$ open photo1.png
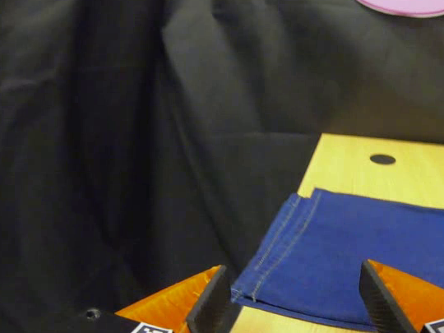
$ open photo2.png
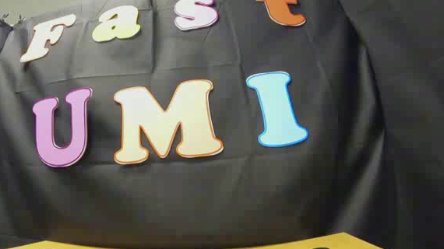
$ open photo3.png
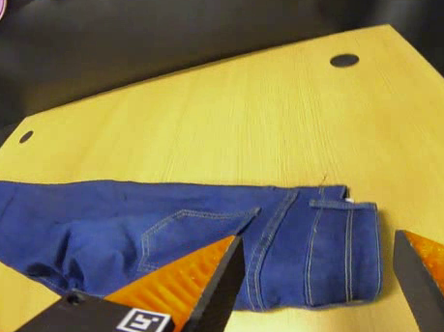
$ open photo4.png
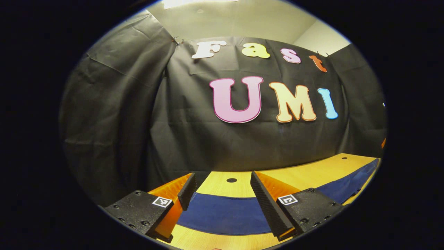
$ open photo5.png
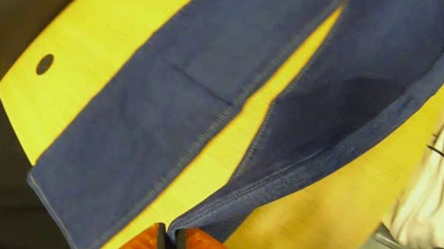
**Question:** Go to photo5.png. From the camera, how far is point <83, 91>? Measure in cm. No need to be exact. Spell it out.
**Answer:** Thirty-eight centimetres.

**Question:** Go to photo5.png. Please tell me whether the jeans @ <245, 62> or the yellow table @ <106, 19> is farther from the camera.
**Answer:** The yellow table.

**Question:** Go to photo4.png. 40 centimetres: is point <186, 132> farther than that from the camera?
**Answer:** Yes.

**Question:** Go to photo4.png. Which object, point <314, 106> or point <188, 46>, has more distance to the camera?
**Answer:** Point <188, 46>.

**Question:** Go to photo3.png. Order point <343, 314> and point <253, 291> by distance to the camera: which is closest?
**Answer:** Point <343, 314>.

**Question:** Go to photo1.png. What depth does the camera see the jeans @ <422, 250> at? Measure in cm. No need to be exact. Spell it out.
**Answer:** Nineteen centimetres.

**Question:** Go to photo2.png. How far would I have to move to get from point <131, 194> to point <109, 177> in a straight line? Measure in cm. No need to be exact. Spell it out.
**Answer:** Twelve centimetres.

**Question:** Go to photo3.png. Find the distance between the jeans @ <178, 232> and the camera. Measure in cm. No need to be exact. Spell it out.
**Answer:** Thirty-three centimetres.

